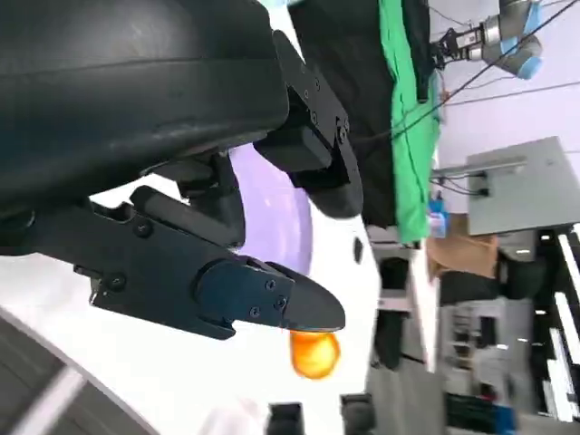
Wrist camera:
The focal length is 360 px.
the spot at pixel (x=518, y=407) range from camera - 459.8 centimeters
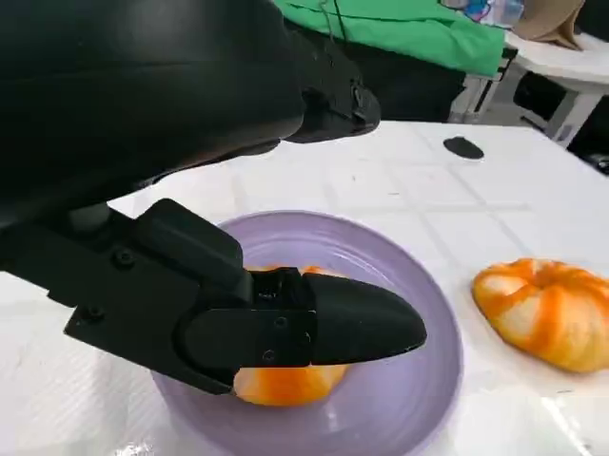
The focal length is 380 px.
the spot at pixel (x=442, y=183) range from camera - 45.3 centimeters
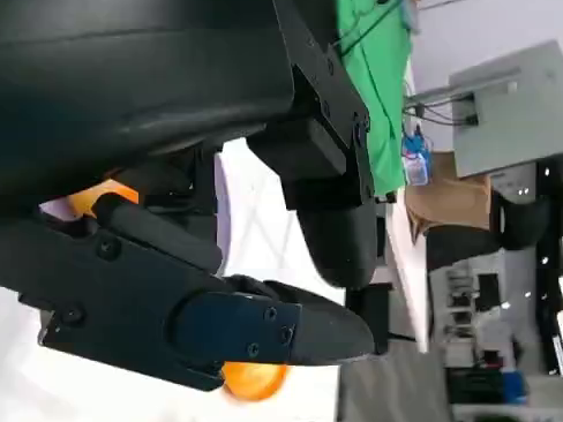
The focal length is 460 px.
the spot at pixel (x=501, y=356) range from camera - 479.2 centimeters
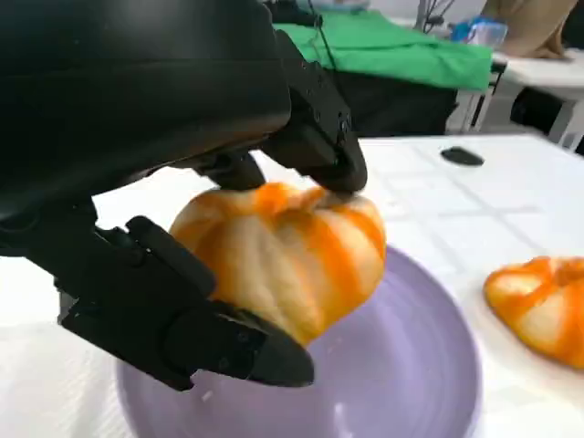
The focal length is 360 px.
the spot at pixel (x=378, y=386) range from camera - 20.6 centimeters
